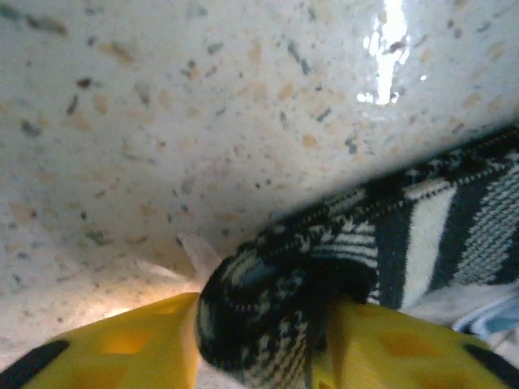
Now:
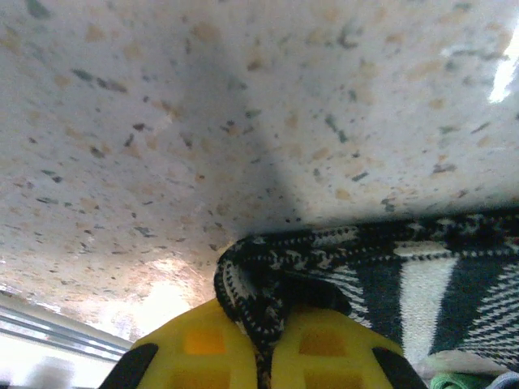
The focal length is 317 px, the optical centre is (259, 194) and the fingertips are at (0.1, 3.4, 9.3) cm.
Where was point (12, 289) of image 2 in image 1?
out of view
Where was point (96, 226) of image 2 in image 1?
[33, 245]
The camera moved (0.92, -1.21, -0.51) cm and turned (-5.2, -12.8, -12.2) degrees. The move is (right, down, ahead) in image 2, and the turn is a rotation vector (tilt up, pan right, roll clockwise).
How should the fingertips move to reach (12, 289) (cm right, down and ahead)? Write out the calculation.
Same point in image 1: out of view, so can't triangulate
Depth by eye: about 12.3 cm
Right of the camera: about -9.7 cm
Down from the camera: about 3.8 cm
Offset = (right, down, depth) - fingertips = (-9.7, 3.8, 12.3) - (0.1, 3.4, 9.3) = (-9.8, 0.4, 3.0) cm
Between the fingers? no
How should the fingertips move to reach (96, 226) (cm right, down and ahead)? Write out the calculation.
Same point in image 1: (33, 245)
Lens distortion: small
Corrected for the turn = (33, 245) rotated by (5.2, 12.8, 12.2) degrees = (125, 176)
Parallax in y = 176 - 226 = -50 px
Pixels from centre = 176 - 194 = -18 px
Depth = (focal length * move down - pixels from centre * move ahead) / parallax = (317 * (-1.21) - (-18) * (-0.51)) / (-50) = (-383.57 - 9.18) / (-50) = -392.75 / (-50) = 7.9 cm
Right of the camera = (x - centre x) * depth / focal length = (96 - 259) * 7.9 / 317 = -4.1 cm
Down from the camera = (y - centre y) * depth / focal length = (226 - 194) * 7.9 / 317 = 0.8 cm
Offset = (right, down, depth) - fingertips = (-4.1, 0.8, 7.9) - (0.1, 3.4, 9.3) = (-4.2, -2.6, -1.4) cm
Between the fingers? no
